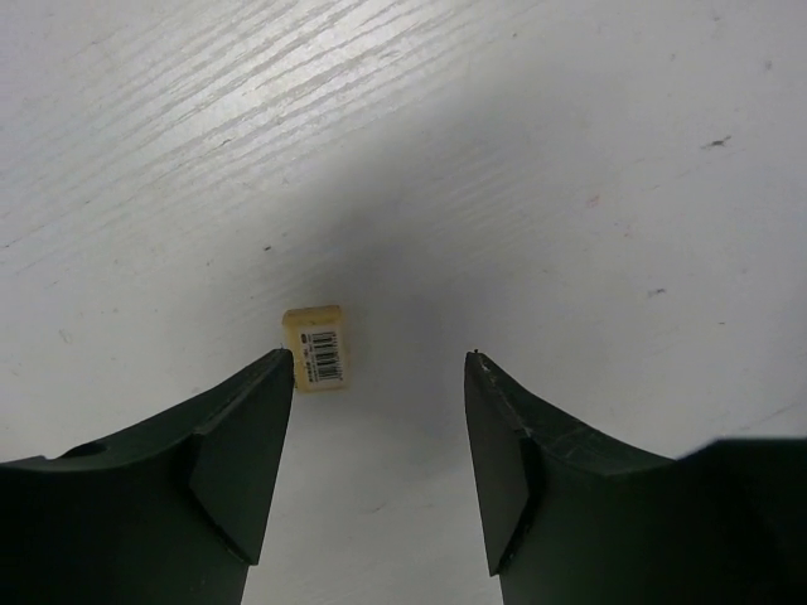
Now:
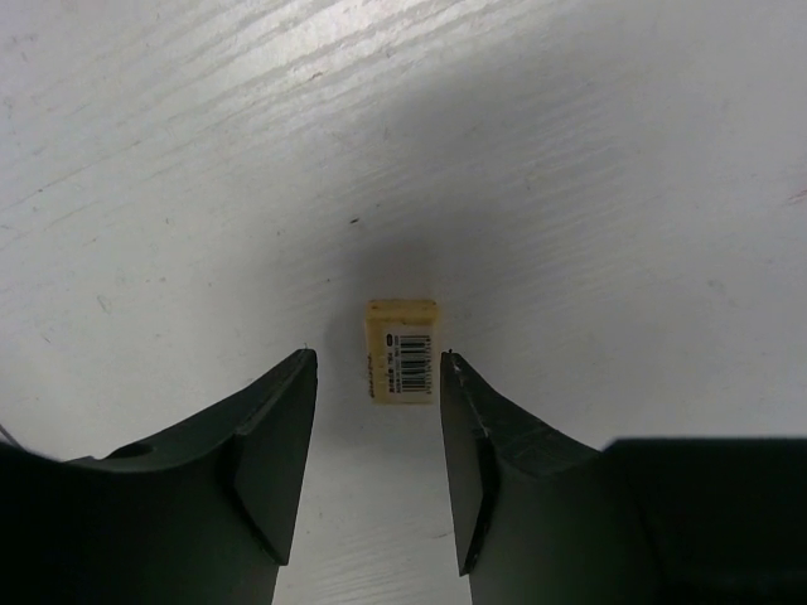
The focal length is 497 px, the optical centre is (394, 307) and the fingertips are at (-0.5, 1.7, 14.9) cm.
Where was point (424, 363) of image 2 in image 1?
[333, 354]
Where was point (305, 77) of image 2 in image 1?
[218, 143]
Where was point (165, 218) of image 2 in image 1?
[115, 260]
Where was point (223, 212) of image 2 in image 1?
[162, 250]
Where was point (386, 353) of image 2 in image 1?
[302, 349]
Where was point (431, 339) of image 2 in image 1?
[336, 334]
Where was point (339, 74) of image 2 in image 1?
[243, 140]
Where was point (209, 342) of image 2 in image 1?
[159, 358]
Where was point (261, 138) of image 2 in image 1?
[188, 190]
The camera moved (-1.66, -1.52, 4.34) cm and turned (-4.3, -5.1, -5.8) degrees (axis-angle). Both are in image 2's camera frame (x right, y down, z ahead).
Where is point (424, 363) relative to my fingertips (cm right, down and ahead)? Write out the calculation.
Match in image 1: (333, 354)
Lens distortion: small
Corrected for the turn = (333, 354) rotated by (4.3, 5.1, 5.8) degrees = (375, 312)
Parallax in y = 312 - 363 = -51 px
Pixels from centre = 312 - 307 = 5 px
Depth = (focal length * move down - pixels from centre * move ahead) / parallax = (497 * (-1.52) - 5 * 4.34) / (-51) = (-755.44 - 21.7) / (-51) = -777.14 / (-51) = 15.2 cm
Right of the camera = (x - centre x) * depth / focal length = (424 - 394) * 15.2 / 497 = 0.9 cm
Down from the camera = (y - centre y) * depth / focal length = (363 - 307) * 15.2 / 497 = 1.7 cm
Offset = (right, down, depth) - fingertips = (0.9, 1.7, 15.2) - (-0.5, 1.7, 14.9) = (1.4, 0.0, 0.3) cm
Between the fingers? yes
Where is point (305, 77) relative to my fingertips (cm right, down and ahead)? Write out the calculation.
Match in image 1: (218, 143)
Lens distortion: small
Corrected for the turn = (218, 143) rotated by (4.3, 5.1, 5.8) degrees = (281, 90)
Parallax in x = 281 - 305 = -24 px
Pixels from centre = 281 - 394 = -113 px
Depth = (focal length * move right - pixels from centre * move ahead) / parallax = (497 * (-1.66) - (-113) * 4.34) / (-24) = (-825.02 - (-490.42)) / (-24) = -334.6 / (-24) = 13.9 cm
Right of the camera = (x - centre x) * depth / focal length = (305 - 394) * 13.9 / 497 = -2.5 cm
Down from the camera = (y - centre y) * depth / focal length = (77 - 307) * 13.9 / 497 = -6.4 cm
Offset = (right, down, depth) - fingertips = (-2.5, -6.4, 13.9) - (-0.5, 1.7, 14.9) = (-2.0, -8.1, -1.0) cm
Between the fingers? no
